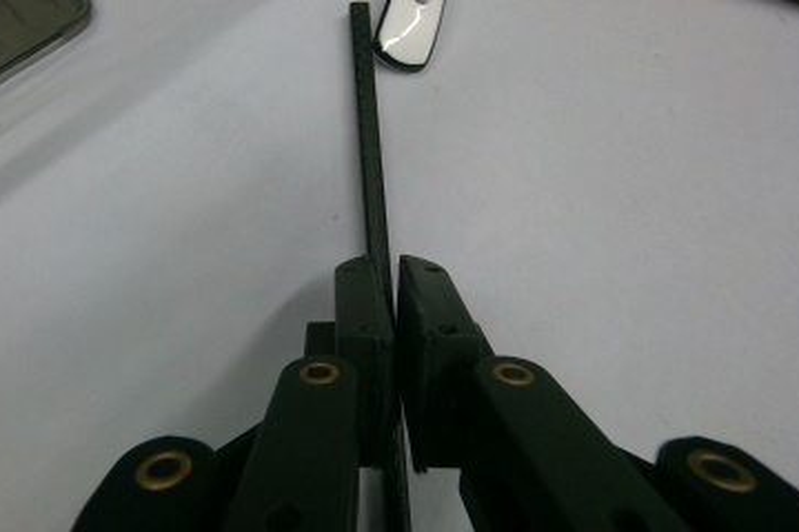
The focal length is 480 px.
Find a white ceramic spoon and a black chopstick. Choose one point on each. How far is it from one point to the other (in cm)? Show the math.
White ceramic spoon: pixel (409, 27), depth ≈ 13.8 cm
Black chopstick: pixel (369, 142), depth ≈ 12.8 cm
Gap across the image ≈ 3.8 cm
Depth gap = 13.8 - 12.8 = 1.0 cm
Distance = √(gap across the image² + depth gap²) = √(3.8² + 1.0²) = 3.9 cm
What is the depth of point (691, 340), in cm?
11.3
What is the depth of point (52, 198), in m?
0.12
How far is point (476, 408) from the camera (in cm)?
6.9
